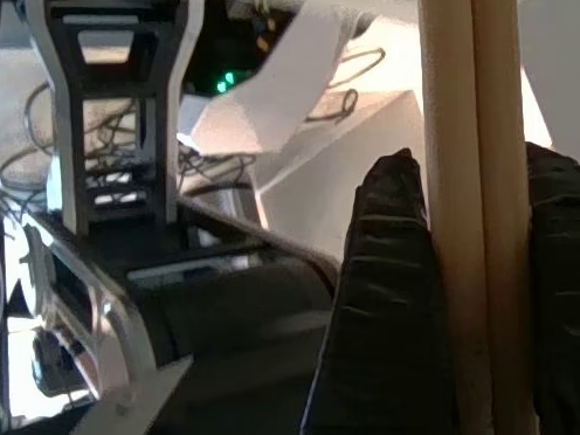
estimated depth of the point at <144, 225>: 79.7 cm
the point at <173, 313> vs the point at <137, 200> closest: the point at <173, 313>
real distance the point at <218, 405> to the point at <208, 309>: 9.6 cm
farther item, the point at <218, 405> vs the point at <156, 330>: the point at <156, 330>
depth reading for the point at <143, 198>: 79.8 cm
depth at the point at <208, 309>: 51.8 cm
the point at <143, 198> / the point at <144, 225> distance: 2.7 cm
